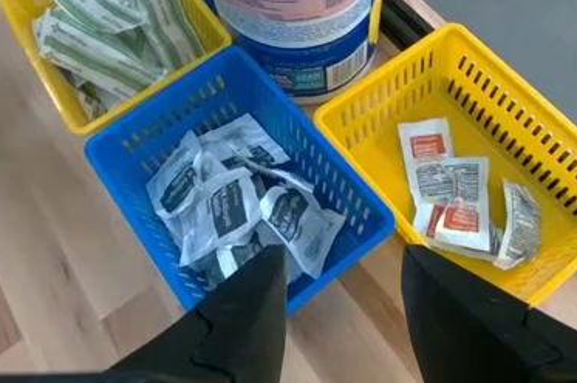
the green-and-white strip packet at pixel (102, 14) left/right of gripper = left
the yellow bin at pixel (446, 79) distance from fingertips (centimeters) = 25.8
Cam-frame gripper up/down to face the green-and-white strip packet at pixel (102, 14) = up
the slotted blue bin at pixel (226, 90) offset from gripper (L/R) (centimeters) = 6.1 to the left
